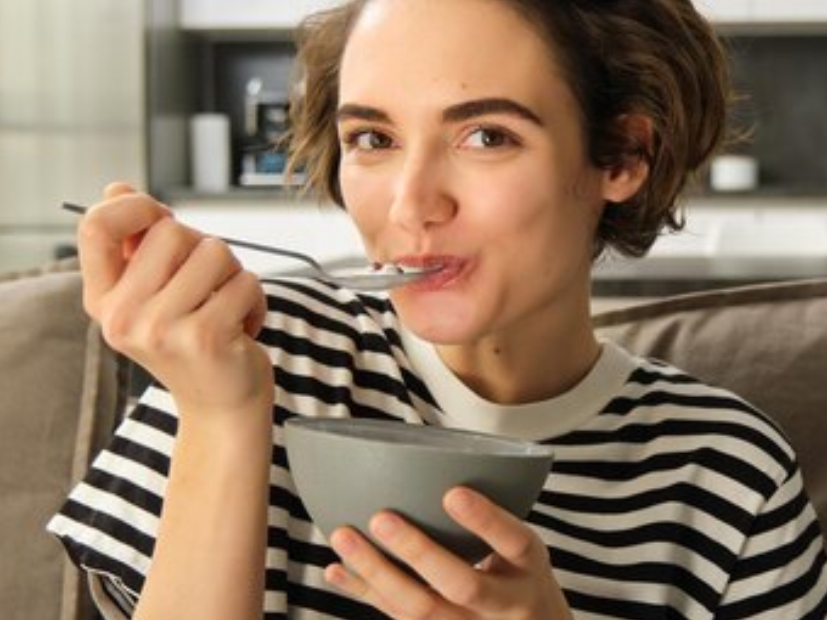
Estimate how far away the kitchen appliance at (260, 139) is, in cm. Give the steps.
Edges: (260, 79), (257, 187)
Actual size ≈ 38.8 cm
Apparent size = √((260 - 257)² + (187 - 79)²) = 108 px
Focal length ≈ 1600 px
Distance from the camera = focal length · actual size / apparent size = 1600 · 38.8 / 108 = 574.8 cm
